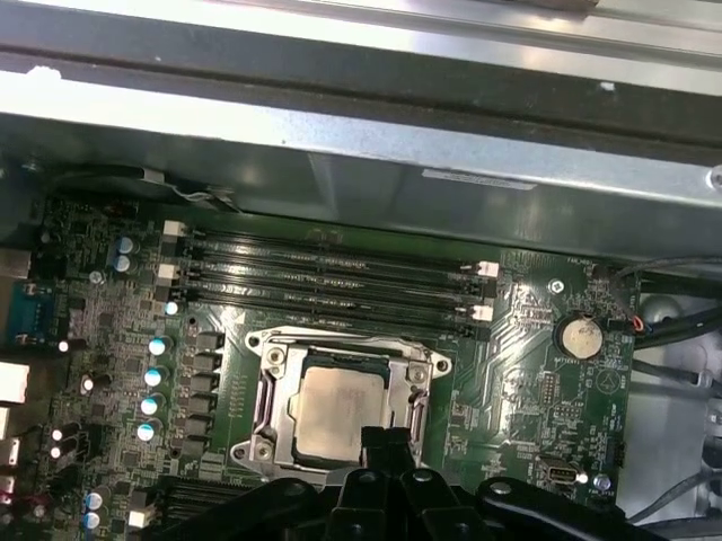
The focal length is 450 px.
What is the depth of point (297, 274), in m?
0.22
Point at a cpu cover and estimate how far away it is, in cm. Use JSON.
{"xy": [352, 356], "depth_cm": 21.9}
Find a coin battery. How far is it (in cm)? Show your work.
Position in the image: (580, 335)
Opposite edges: (555, 327), (602, 345)
Size in the image = sqrt((602 - 555)^2 + (345 - 327)^2) = 50 px
Actual size: about 2.3 cm
Depth = focal length * actual size / size in the image = 450 * 2.3 / 50 = 20.7 cm
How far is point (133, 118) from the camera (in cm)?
7.4
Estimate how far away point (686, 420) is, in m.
0.24
